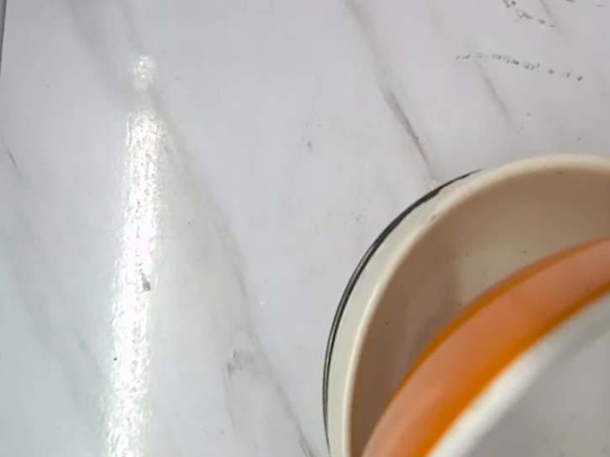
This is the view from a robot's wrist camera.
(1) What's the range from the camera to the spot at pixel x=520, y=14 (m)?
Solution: Roughly 0.213 meters.
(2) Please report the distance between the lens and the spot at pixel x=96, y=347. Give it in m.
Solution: Roughly 0.221 meters.
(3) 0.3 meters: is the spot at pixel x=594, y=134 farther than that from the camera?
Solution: No.
